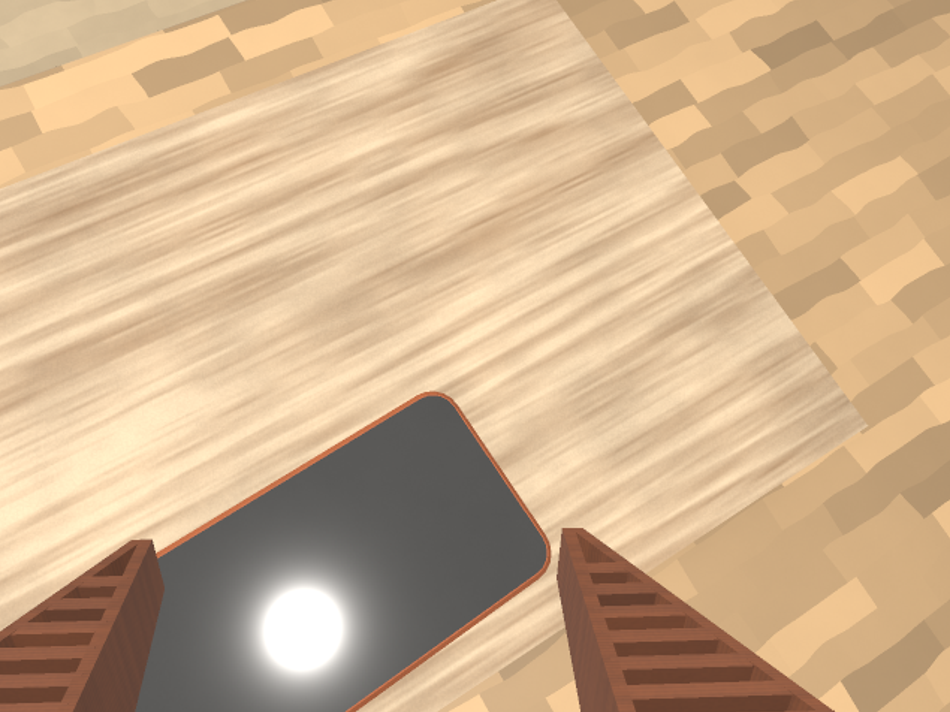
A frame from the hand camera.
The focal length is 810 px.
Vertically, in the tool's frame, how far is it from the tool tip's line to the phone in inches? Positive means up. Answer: -3.3
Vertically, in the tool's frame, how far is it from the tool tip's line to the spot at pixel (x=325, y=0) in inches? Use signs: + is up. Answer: 2.4
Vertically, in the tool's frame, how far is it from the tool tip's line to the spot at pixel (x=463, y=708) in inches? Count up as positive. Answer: -4.7
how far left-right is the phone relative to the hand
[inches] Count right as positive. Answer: -0.5
